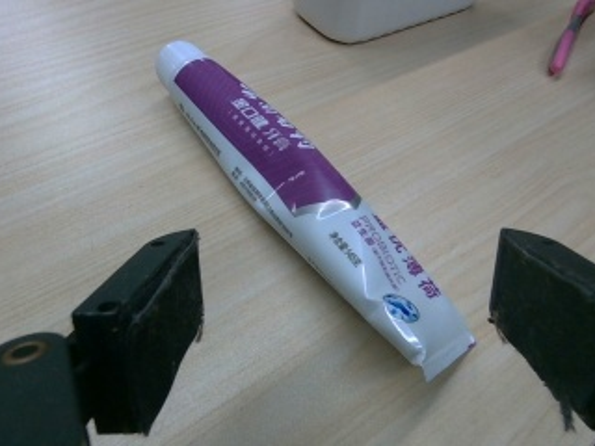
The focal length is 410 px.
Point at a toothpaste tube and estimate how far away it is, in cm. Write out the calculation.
Location: (292, 186)
Edges: (281, 234), (340, 175)
Size in pixels = sqrt((340 - 281)^2 + (234 - 175)^2) = 83 px
Real size ≈ 3.3 cm
Distance = focal length * real size / size in pixels = 410 * 3.3 / 83 = 16.3 cm
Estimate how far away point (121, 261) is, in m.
0.160
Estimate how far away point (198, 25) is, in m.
0.270
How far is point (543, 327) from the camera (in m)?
0.081
